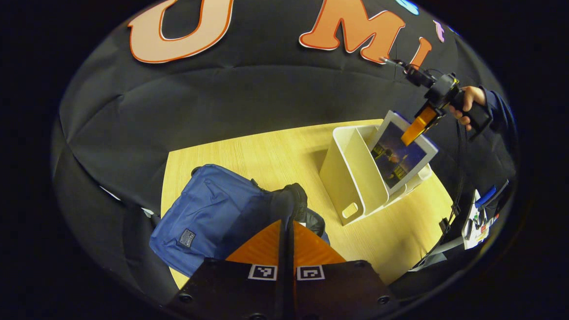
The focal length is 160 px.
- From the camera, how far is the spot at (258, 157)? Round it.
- roughly 55 centimetres
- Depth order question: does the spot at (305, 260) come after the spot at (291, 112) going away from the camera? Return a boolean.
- false
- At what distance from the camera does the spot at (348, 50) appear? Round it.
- roughly 32 centimetres
